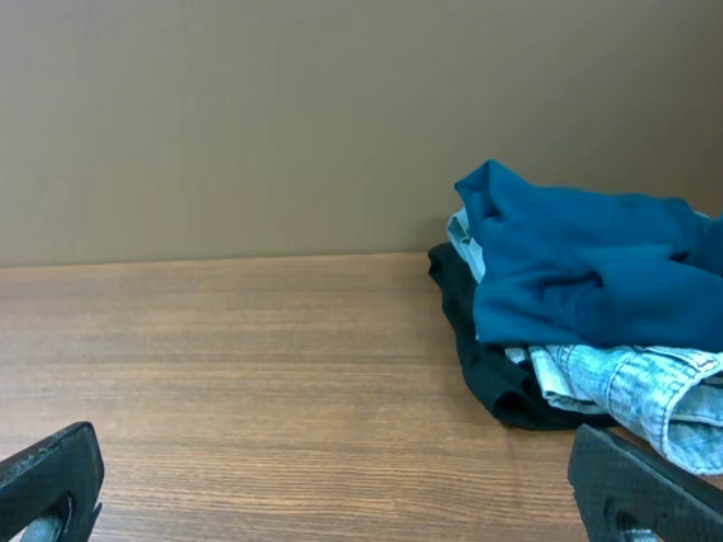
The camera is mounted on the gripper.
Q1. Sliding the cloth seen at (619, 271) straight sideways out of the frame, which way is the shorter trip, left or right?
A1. right

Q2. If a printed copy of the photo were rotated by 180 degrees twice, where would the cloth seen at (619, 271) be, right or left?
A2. right

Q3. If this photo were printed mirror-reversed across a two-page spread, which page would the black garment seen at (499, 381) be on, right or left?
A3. left

